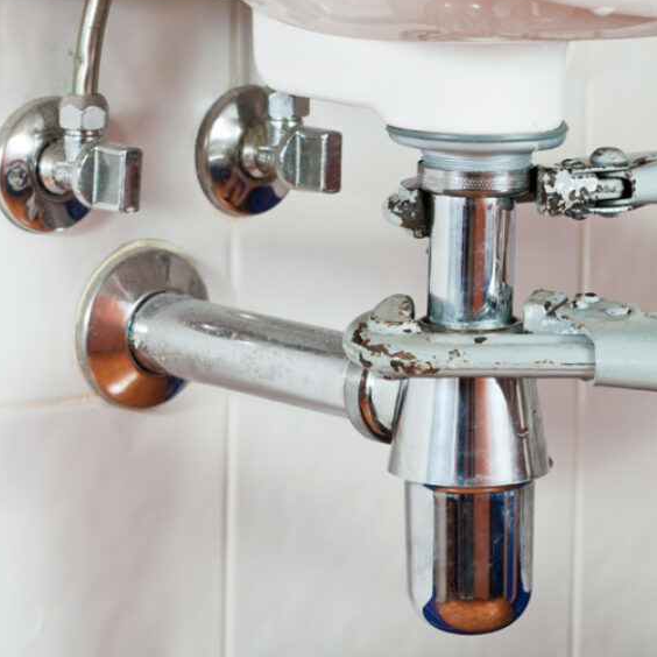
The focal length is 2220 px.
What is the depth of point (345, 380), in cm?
93.9
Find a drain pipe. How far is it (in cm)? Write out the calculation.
Location: (471, 416)
Endpoints: (467, 630), (474, 141)
Size in the image = √((474 − 467)² + (630 − 141)²) = 489 px
Actual size ≈ 19.2 cm
Distance from the camera = focal length × actual size ÷ size in the image = 2220 × 19.2 ÷ 489 = 87.2 cm
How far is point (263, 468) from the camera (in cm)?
110.6
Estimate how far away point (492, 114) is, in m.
0.835
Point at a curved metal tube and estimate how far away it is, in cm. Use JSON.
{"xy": [91, 40], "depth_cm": 95.6}
